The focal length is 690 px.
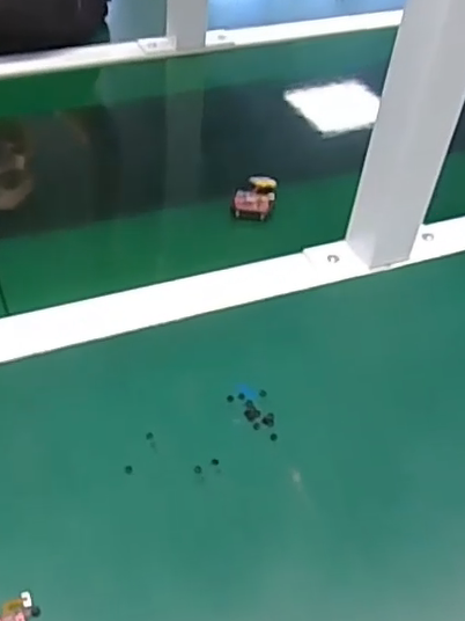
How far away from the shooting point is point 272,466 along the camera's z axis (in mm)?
429

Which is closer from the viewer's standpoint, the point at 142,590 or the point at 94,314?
the point at 142,590

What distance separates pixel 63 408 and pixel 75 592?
11.8 centimetres

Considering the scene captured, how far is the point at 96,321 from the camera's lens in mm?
495

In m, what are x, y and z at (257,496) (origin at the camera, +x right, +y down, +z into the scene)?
(0.014, 0.109, 0.413)

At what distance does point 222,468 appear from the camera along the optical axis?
42.4 centimetres

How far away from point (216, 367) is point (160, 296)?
0.077 meters

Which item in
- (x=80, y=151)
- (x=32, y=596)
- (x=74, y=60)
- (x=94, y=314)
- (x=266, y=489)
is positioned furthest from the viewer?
(x=80, y=151)

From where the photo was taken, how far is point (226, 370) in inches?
18.86

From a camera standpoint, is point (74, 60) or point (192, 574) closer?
point (192, 574)

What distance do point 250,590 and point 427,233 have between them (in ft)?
1.148

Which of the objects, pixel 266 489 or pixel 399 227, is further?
pixel 399 227

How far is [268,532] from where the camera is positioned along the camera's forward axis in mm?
400

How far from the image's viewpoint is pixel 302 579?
15.28 inches

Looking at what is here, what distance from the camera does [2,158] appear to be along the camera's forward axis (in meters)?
1.246

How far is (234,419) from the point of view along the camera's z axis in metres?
0.452

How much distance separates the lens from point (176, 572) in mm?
377

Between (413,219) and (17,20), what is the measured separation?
1.762ft

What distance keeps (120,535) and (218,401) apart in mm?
111

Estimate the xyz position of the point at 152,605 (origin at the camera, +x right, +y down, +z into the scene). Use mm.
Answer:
(-43, 154, 363)

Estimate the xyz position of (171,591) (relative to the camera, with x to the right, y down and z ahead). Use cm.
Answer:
(-3.3, 14.9, 37.0)

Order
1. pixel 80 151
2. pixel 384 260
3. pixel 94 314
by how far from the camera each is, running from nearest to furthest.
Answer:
pixel 94 314 < pixel 384 260 < pixel 80 151

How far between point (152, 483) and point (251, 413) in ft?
0.275
